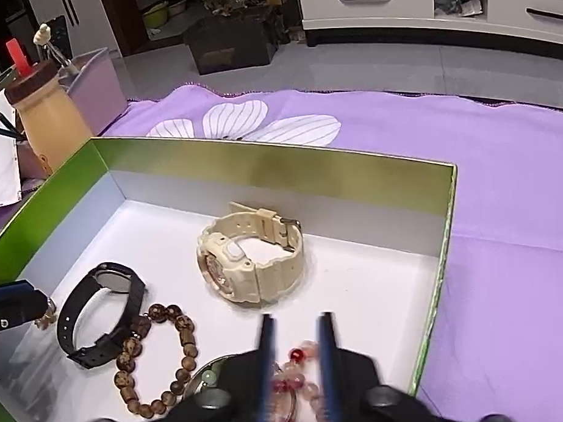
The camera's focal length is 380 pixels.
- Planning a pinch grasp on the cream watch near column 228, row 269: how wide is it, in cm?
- approx. 6.2 cm
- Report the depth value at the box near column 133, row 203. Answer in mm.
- approx. 314 mm
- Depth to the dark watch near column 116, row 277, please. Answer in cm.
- approx. 22.9 cm
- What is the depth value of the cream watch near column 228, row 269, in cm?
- approx. 19.9 cm
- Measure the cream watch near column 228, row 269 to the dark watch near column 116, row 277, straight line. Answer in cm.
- approx. 9.0 cm
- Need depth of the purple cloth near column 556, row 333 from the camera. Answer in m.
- approx. 0.173 m
